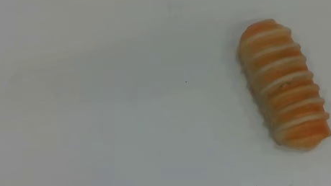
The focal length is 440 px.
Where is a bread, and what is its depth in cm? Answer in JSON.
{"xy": [285, 83], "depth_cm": 45.1}
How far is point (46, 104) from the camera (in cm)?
49.0
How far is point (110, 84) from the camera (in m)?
0.496
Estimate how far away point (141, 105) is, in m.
0.489
